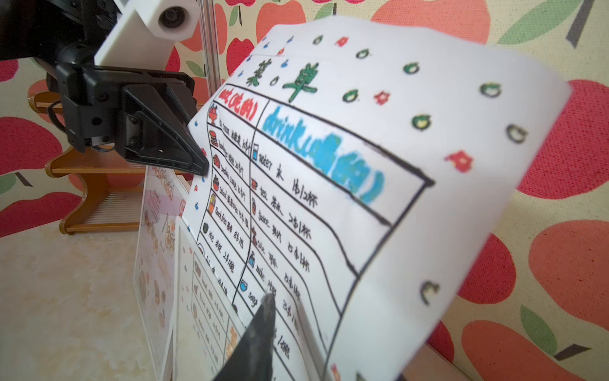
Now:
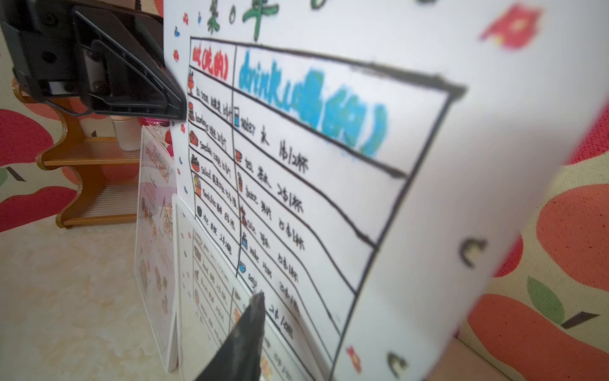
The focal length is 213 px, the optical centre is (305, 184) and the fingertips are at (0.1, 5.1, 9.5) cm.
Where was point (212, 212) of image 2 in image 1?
[220, 229]
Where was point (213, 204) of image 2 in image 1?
[224, 222]
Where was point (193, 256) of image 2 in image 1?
[193, 271]
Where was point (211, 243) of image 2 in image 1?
[214, 259]
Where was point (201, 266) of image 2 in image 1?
[201, 282]
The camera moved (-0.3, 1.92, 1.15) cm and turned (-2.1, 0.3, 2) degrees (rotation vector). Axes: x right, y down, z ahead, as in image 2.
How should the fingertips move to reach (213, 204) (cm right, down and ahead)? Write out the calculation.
Same point in image 1: (224, 222)
Lens distortion: small, but non-square pixels can throw off triangulation
Depth by eye ~ 15.2 cm
Right of the camera = (x - centre x) * depth / focal length = (213 - 305) * 15.2 / 213 = -6.6 cm
Down from the camera = (y - centre y) * depth / focal length = (204 - 184) * 15.2 / 213 = 1.4 cm
Offset = (right, down, depth) - fingertips = (-6.6, 1.4, 15.2) - (0.1, 5.1, 9.5) = (-6.7, -3.7, 5.7) cm
Between the fingers? no
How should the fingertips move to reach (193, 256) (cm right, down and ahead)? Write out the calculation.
Same point in image 1: (193, 271)
Lens distortion: small, but non-square pixels can throw off triangulation
Depth by eye ~ 20.3 cm
Right of the camera ~ -10.7 cm
Down from the camera ~ 6.5 cm
Offset = (right, down, depth) - fingertips = (-10.7, 6.5, 20.3) - (0.1, 5.1, 9.5) = (-10.8, 1.4, 10.8) cm
Between the fingers? no
